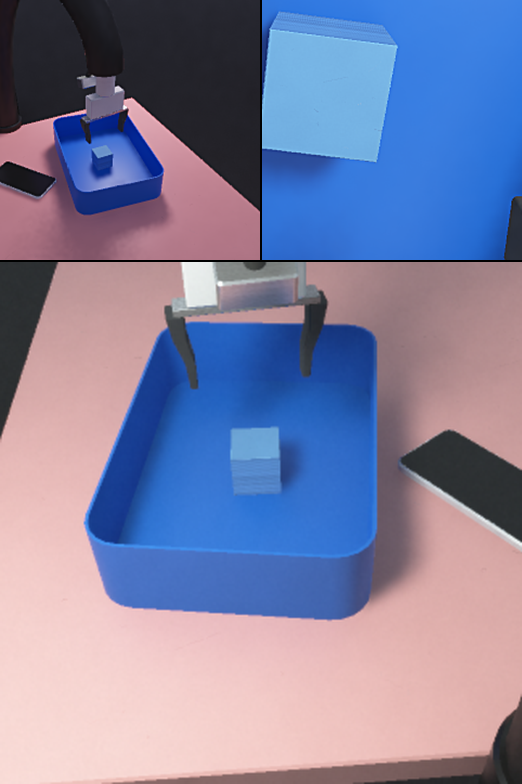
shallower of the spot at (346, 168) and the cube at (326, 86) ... the cube at (326, 86)
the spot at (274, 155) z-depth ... 0.213m
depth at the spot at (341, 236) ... 0.231m
